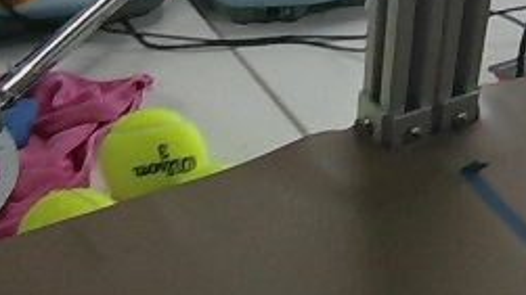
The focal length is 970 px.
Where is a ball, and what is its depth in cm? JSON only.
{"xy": [59, 201], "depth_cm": 57.0}
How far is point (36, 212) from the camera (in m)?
0.556
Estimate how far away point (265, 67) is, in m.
0.813
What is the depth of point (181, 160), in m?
0.626
